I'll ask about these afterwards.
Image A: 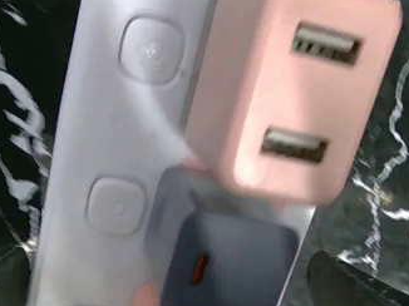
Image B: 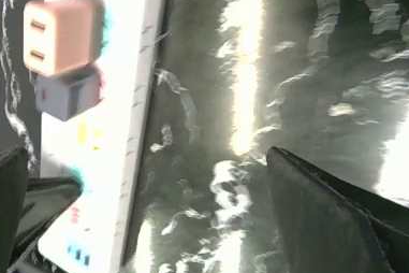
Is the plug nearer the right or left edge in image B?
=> left
